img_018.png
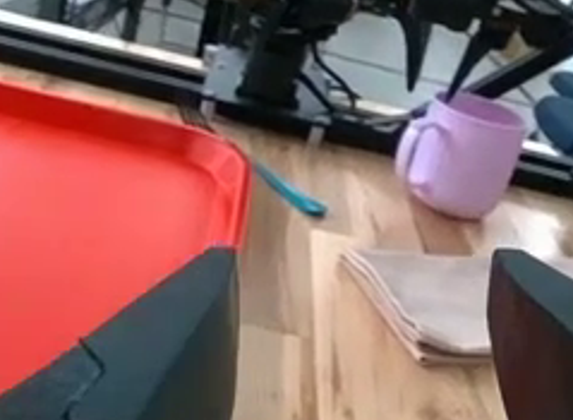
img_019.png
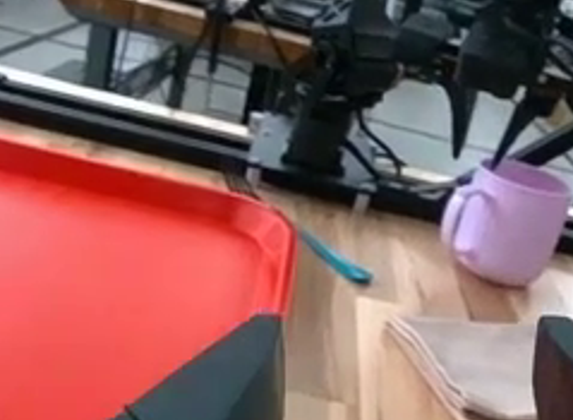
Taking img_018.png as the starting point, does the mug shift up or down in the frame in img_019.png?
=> Down.
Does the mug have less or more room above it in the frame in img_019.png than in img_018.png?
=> More.
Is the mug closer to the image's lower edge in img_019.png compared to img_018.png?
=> Yes.
